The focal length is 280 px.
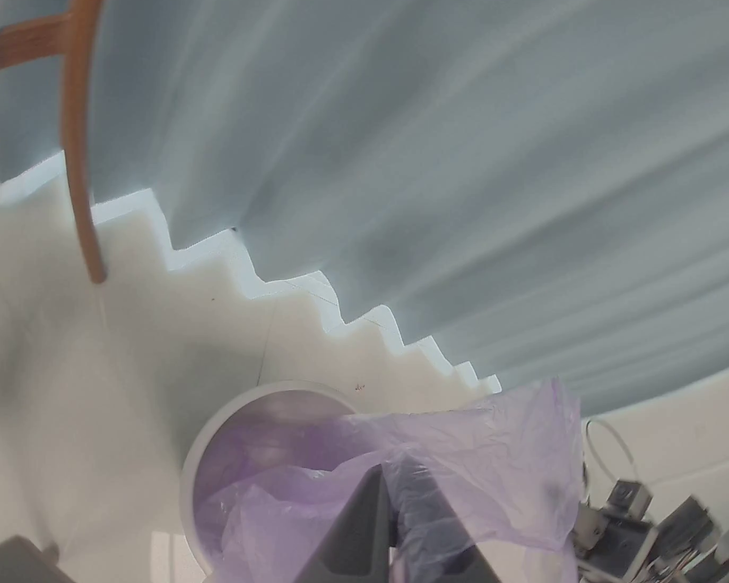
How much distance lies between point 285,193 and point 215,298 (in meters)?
0.234

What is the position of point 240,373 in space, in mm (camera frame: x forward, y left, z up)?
(452, 222, -140)

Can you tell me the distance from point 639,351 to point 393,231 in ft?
3.202

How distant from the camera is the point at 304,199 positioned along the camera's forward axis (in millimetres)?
393

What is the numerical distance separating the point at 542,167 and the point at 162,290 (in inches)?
24.81

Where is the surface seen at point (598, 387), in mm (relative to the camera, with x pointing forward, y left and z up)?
(961, -1089, -425)

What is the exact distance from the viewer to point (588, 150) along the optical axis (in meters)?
0.284

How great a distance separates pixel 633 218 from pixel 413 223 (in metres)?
0.403

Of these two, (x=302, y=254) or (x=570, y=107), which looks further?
(x=302, y=254)

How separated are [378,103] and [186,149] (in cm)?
25.2

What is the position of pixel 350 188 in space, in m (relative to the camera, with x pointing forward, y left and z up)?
(0.348, 0.018, 0.133)

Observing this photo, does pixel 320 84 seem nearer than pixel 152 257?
Yes

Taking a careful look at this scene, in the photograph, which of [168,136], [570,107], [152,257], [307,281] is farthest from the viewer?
[307,281]

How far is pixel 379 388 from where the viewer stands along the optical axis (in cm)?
63.6

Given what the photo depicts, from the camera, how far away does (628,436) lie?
1.196 m

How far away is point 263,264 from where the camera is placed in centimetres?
49.5

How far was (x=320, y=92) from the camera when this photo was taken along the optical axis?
1.017ft

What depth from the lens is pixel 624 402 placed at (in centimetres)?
116.7

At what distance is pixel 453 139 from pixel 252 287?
1.466ft

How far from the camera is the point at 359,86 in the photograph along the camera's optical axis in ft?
0.968

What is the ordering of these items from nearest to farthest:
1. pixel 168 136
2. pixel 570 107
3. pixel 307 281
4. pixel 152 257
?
pixel 570 107, pixel 168 136, pixel 152 257, pixel 307 281

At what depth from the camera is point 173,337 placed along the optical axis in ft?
1.329

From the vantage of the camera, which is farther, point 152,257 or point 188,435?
point 152,257
